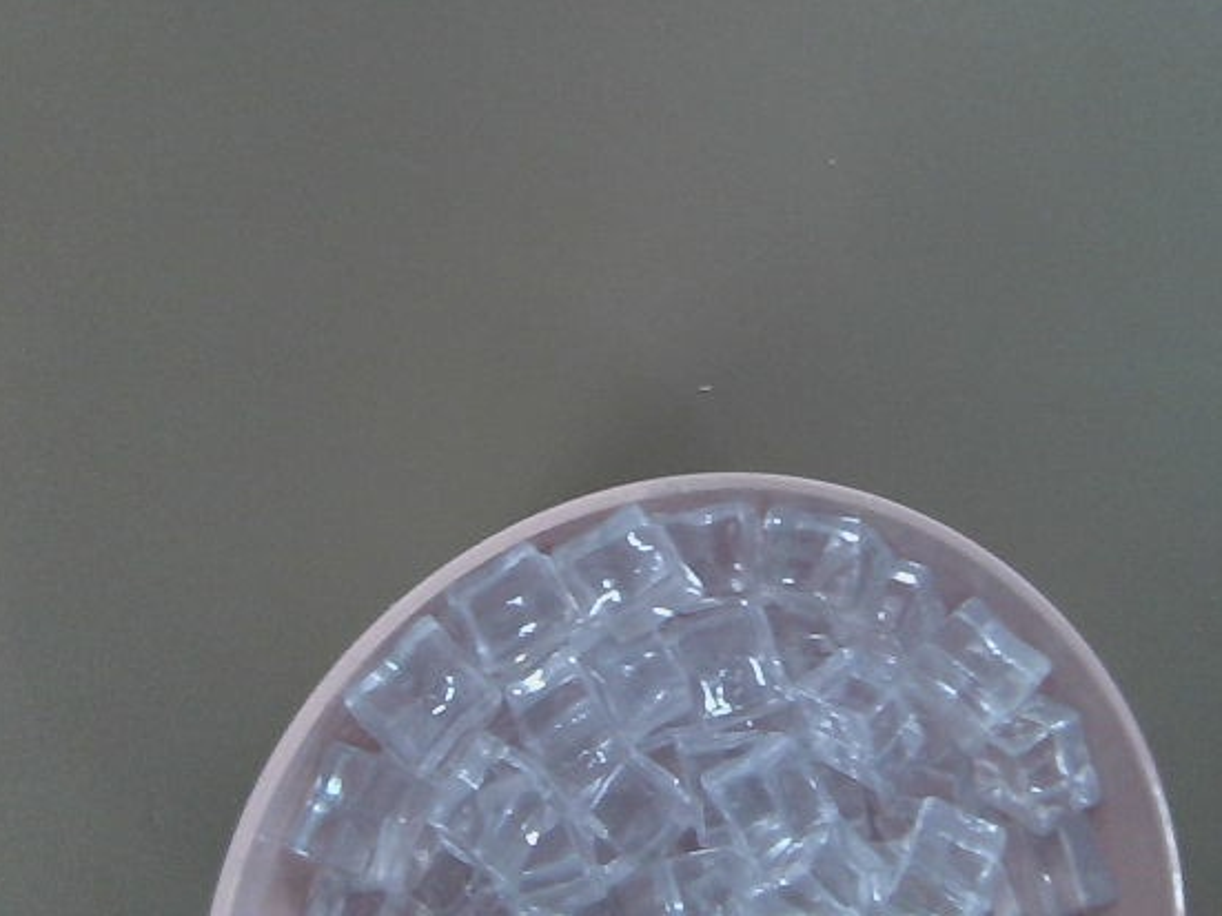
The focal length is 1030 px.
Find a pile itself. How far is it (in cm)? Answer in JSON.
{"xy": [721, 706], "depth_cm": 23.3}
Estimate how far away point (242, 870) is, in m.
0.194
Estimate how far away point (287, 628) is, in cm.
27.5
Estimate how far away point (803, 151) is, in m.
0.306
